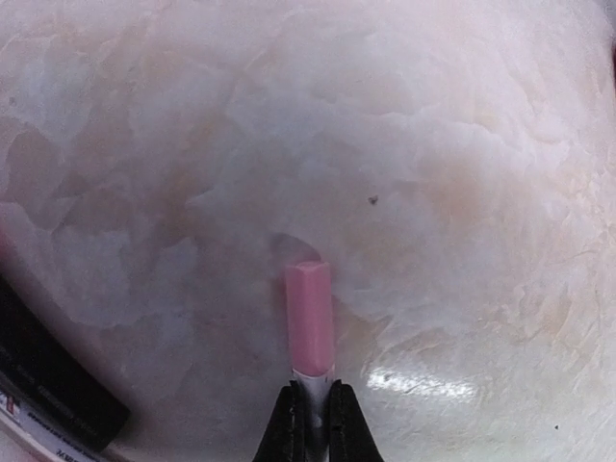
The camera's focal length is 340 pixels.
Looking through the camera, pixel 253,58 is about 9.1 cm away.
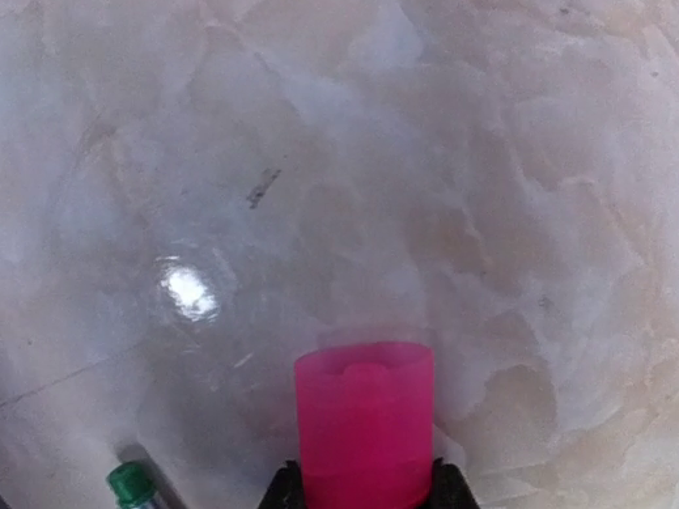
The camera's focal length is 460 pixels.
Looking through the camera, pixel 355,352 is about 9.1 cm away.
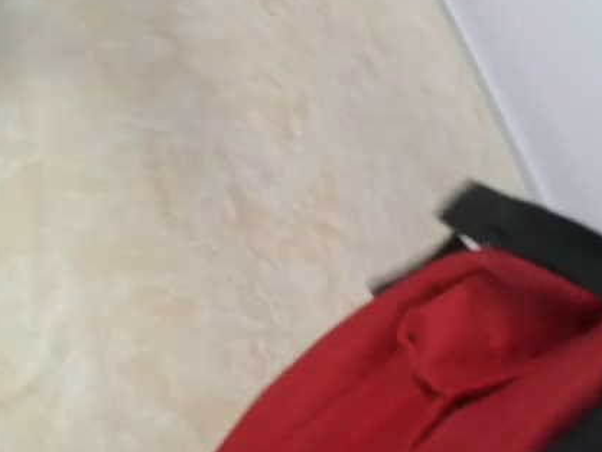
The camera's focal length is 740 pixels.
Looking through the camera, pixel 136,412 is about 38.5 cm away.
